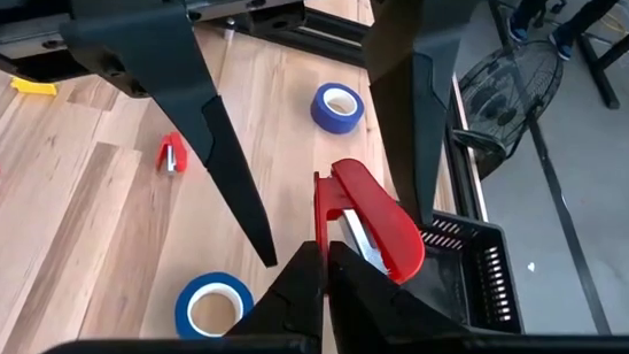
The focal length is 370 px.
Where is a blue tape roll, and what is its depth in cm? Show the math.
Position in the image: (338, 106)
Endpoints: (315, 98), (358, 119)
Size in the image = sqrt((358 - 315)^2 + (119 - 98)^2) = 48 px
True size ≈ 5.8 cm
Distance = focal length * true size / size in the image = 370 * 5.8 / 48 = 44.7 cm
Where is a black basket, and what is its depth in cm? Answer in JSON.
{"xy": [463, 284], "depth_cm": 39.4}
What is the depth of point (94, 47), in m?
0.088
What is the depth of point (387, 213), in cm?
10.8
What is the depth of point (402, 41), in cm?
11.2
